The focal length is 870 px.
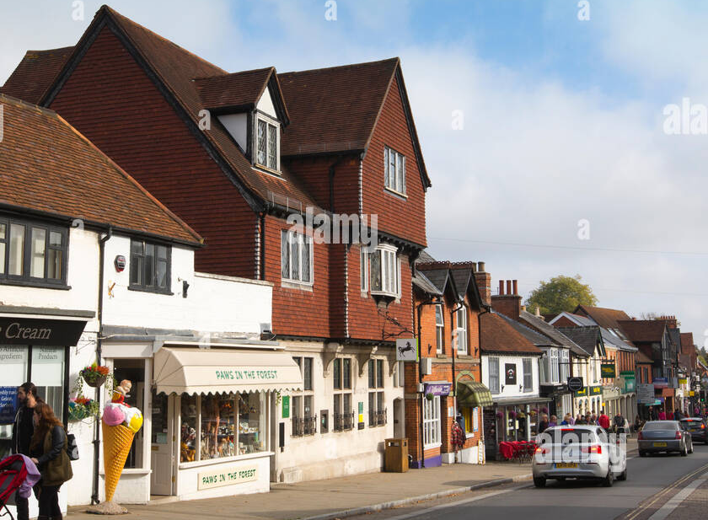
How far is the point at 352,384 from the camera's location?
26.4 meters

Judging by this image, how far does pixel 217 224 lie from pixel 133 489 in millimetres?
7761

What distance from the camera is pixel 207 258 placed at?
72.8ft

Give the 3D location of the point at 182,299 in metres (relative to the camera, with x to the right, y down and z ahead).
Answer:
(-3.62, 0.84, 18.31)

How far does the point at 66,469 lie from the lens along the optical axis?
37.9 ft

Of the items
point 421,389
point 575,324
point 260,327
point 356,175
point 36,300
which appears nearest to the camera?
point 36,300

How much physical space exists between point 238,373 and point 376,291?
884cm

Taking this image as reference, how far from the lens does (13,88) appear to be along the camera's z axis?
26.8 metres

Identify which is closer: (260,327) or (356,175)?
(260,327)

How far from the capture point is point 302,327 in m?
23.1

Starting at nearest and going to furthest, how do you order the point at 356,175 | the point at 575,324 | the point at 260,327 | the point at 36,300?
the point at 36,300
the point at 260,327
the point at 356,175
the point at 575,324

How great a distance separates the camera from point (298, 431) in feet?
76.1

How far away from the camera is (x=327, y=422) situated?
2472 cm

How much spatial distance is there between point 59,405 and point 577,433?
44.7 feet

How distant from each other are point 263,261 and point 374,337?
20.1 ft

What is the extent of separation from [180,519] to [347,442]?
38.2ft

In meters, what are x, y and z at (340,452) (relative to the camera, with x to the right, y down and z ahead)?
(-0.41, 5.60, 25.37)

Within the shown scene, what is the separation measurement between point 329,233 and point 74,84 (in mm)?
8122

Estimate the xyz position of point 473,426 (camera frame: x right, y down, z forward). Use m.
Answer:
(5.11, 7.13, 37.53)

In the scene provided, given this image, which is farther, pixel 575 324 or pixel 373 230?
pixel 575 324

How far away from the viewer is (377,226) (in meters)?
26.0

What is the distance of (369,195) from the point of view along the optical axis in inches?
1015

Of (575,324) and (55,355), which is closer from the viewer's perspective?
(55,355)
